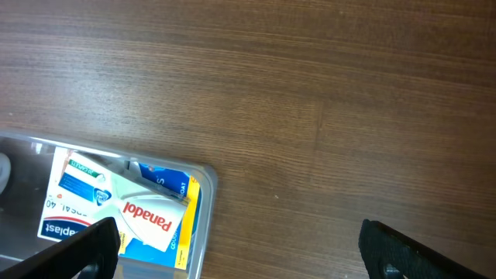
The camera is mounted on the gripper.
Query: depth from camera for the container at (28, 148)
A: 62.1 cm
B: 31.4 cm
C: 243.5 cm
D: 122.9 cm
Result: B
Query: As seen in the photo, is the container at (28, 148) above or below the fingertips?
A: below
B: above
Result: B
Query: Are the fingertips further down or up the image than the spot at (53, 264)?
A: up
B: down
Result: A
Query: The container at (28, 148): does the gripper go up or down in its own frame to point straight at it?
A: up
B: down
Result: B
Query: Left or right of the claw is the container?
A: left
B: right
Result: A
